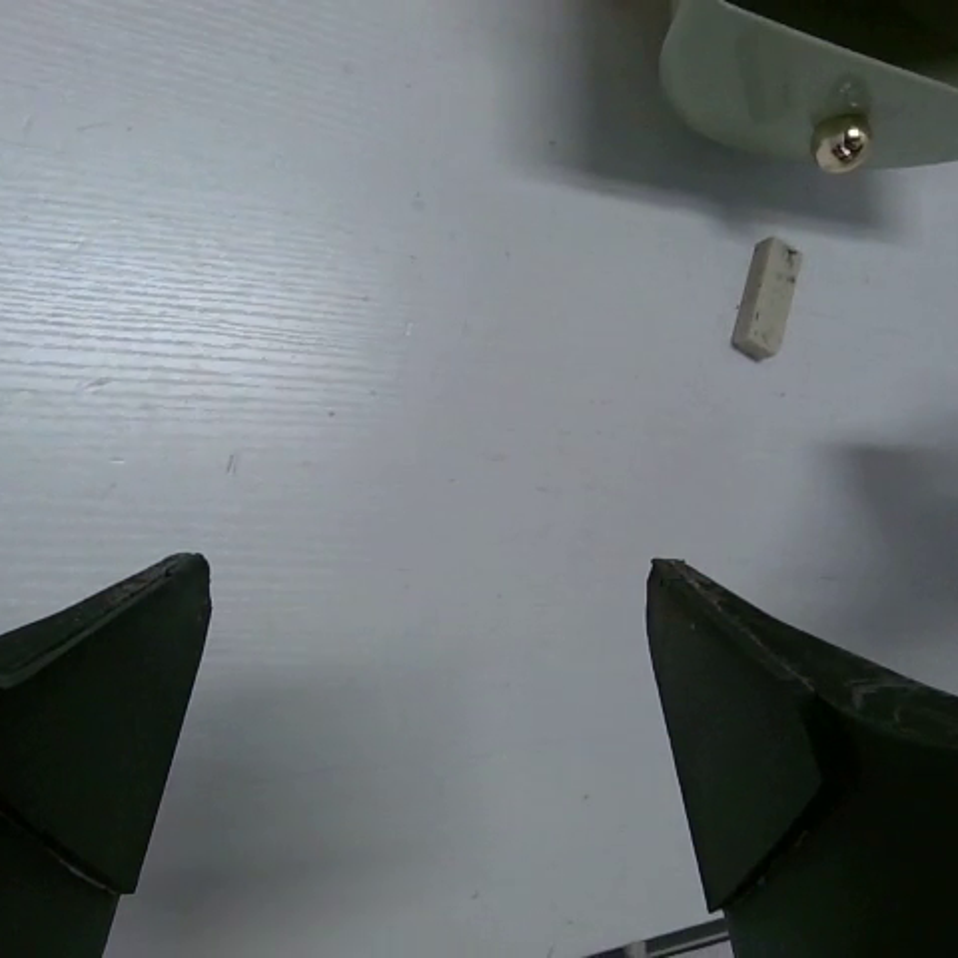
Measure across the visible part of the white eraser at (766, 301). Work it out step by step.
True span ≈ 5.7 cm
Edges: (752, 358), (781, 242)
Apparent span = √((781 - 752)² + (358 - 242)²) = 120 px
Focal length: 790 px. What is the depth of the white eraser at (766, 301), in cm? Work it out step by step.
Depth = focal length · true span / apparent span = 790 · 5.7 / 120 = 37.5 cm
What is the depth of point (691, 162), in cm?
35.9
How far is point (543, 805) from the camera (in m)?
0.319
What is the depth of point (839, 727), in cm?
7.5
